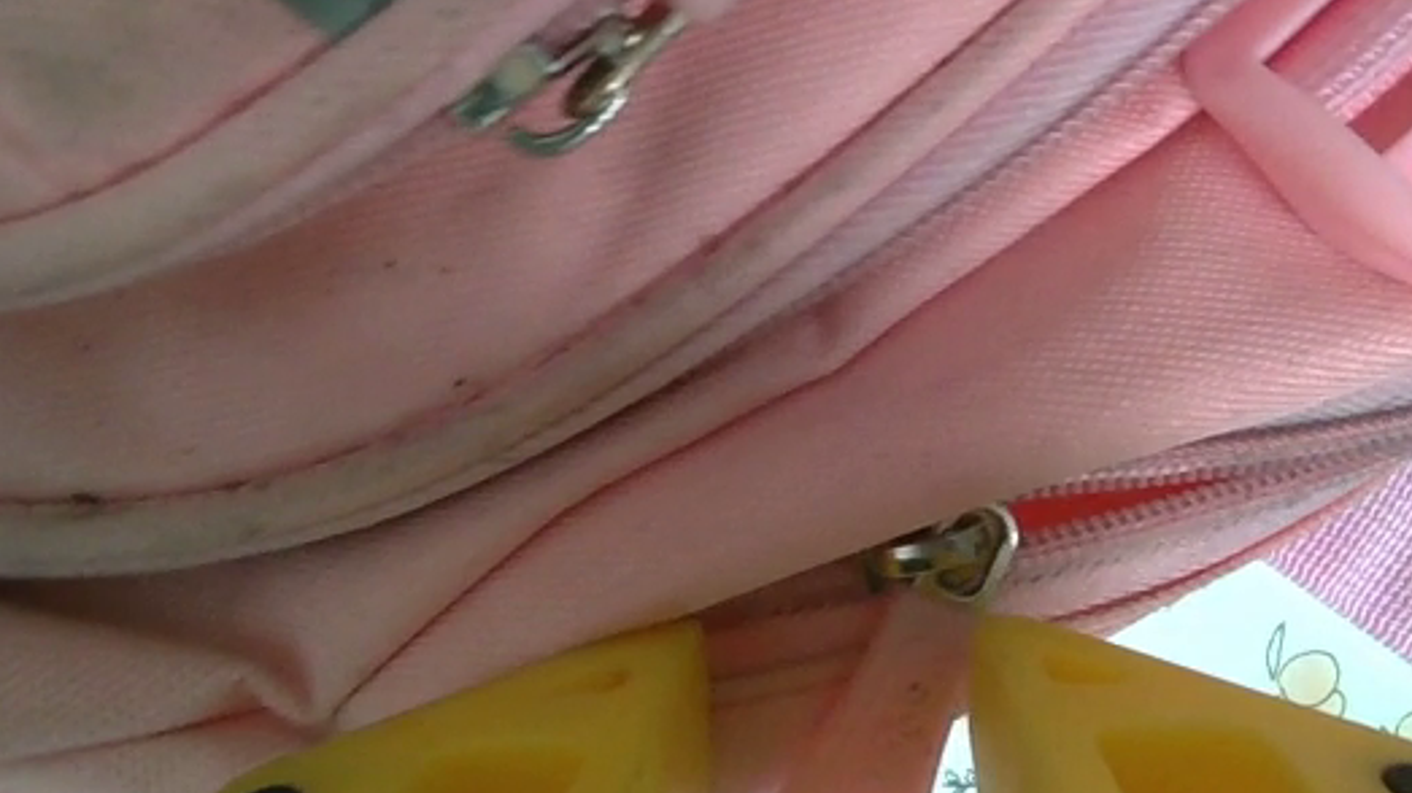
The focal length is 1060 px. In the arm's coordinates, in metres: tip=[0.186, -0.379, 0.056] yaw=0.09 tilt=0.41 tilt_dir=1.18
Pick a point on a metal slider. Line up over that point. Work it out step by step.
Metal slider: at (940, 554)
Going straight down, the gripper lands at: (842, 663)
Error right in the image ≈ 0.008 m
Error up in the image ≈ 0.010 m
Image right, in the arm's axes = (cos(yaw), sin(yaw)) = (cos(0.09), sin(0.09)) = (0.996, 0.090)
Image up, in the arm's axes = (-sin(yaw), cos(yaw)) = (-0.090, 0.996)
Move = error right * image right + error up * image up = 0.008 * (0.996, 0.090) + 0.010 * (-0.090, 0.996) = (0.007, 0.011) m
Goal = tip + move = (0.186, -0.379) + (0.007, 0.011) = (0.193, -0.368) m
Length of the move = sqrt(0.007^2 + 0.011^2) = 0.013 m
Lined up already (within 0.02 m)? 0.013 < 0.02, so yes
